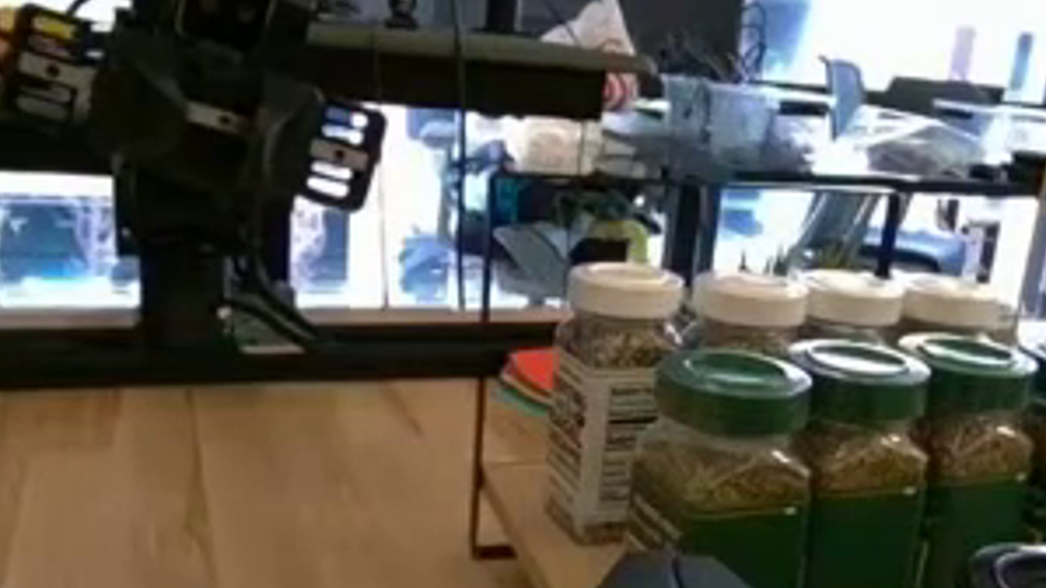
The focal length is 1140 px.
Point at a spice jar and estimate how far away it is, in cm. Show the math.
Position in the image: (722, 477)
Edges: (639, 462), (809, 485)
Apparent size = √((809 - 639)² + (485 - 462)²) = 172 px
True size ≈ 5.0 cm
Distance = focal length × true size / apparent size = 1140 × 5.0 / 172 = 33.1 cm
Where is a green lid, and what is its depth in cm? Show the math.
Position in the image: (729, 390)
Edges: (659, 393), (806, 393)
Apparent size = 806 - 659 = 147 px
True size ≈ 4.2 cm
Distance = focal length × true size / apparent size = 1140 × 4.2 / 147 = 32.6 cm
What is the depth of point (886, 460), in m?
0.343
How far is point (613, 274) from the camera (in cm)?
44.0
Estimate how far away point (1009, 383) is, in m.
0.353
